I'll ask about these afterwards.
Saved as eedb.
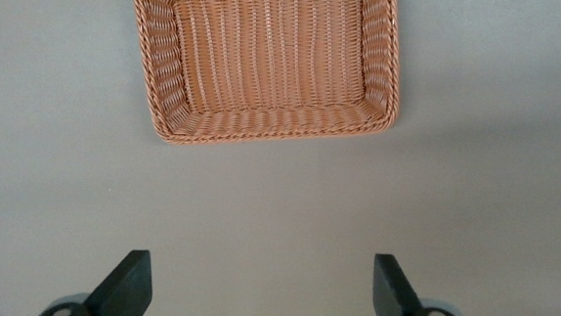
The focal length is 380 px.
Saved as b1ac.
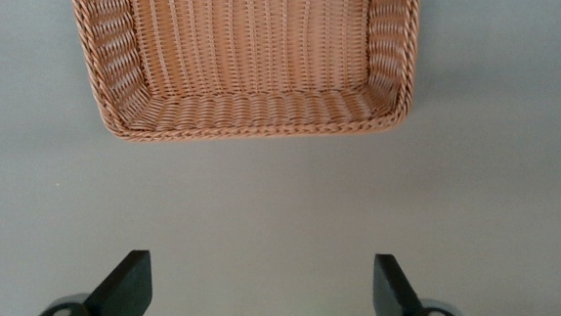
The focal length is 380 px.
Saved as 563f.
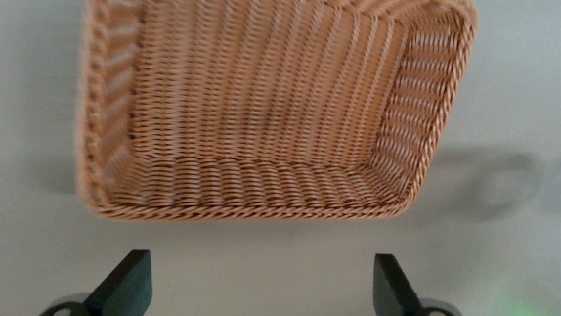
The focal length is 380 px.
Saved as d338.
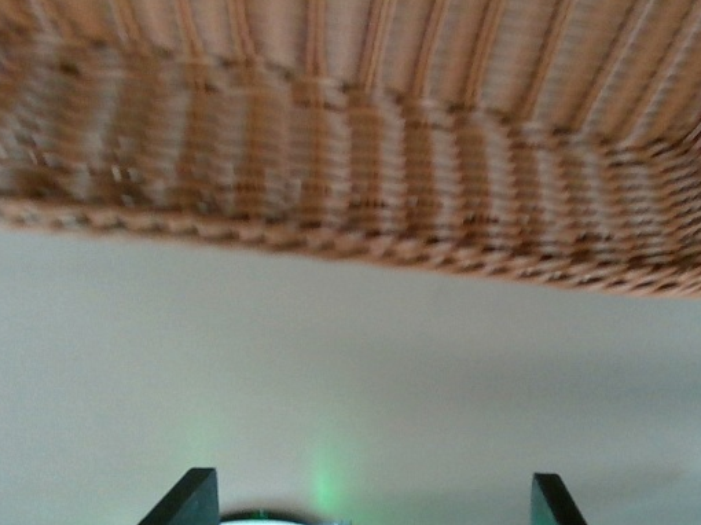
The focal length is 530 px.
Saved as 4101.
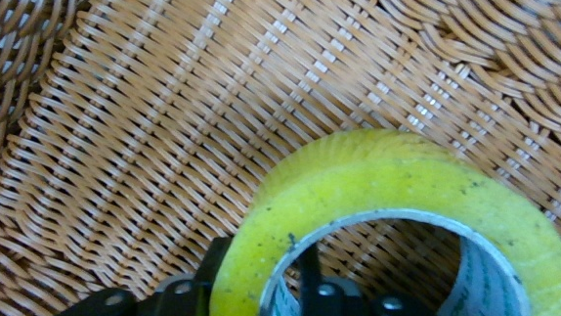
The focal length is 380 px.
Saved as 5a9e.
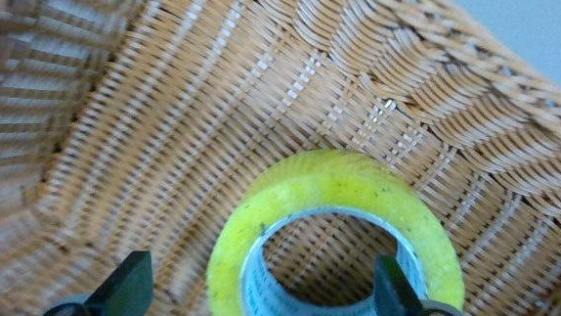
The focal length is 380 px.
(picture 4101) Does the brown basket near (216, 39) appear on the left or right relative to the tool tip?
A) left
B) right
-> A
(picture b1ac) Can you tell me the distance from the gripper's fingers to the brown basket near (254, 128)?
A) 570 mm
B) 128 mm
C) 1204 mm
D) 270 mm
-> D
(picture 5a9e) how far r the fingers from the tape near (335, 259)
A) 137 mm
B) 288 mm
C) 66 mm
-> C
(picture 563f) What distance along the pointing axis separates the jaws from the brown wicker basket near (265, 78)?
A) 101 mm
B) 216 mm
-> B
